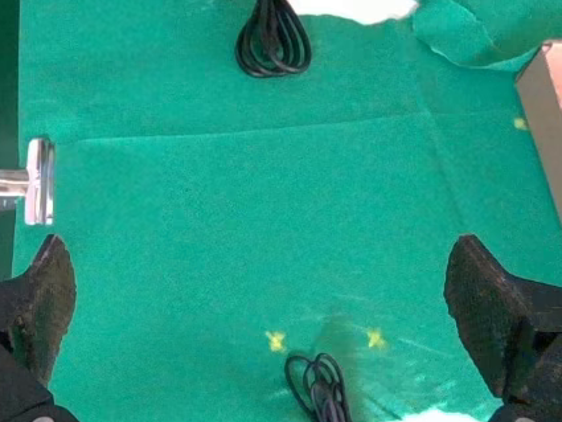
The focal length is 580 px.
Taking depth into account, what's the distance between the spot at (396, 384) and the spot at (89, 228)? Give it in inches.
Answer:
~9 inches
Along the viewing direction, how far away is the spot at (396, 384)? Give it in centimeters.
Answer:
It's 39 centimeters away.
